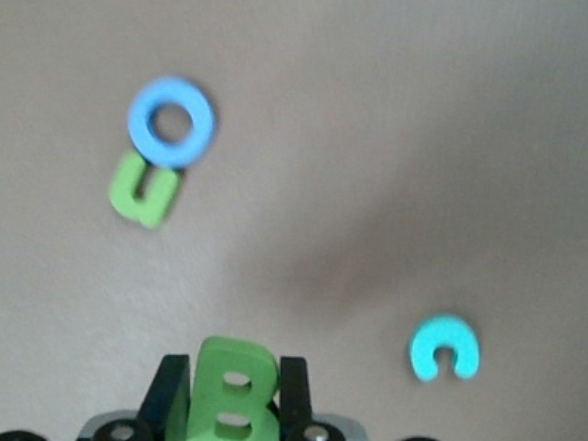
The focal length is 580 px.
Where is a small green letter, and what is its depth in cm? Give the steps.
Pixel: (147, 208)
Opposite edges: (115, 177), (171, 203)
Span in pixels = √((171 - 115)² + (203 - 177)²) = 62 px
True span ≈ 2.5 cm
Distance = focal length · true span / span in pixels = 580 · 2.5 / 62 = 23.4 cm
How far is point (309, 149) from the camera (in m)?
0.223
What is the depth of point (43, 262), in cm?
23.5
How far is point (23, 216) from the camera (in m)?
0.235
